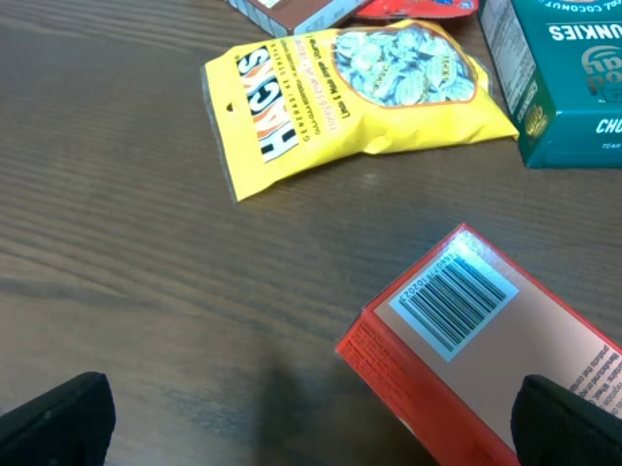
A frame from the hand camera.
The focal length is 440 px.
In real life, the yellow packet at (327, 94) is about 16.1 cm long.
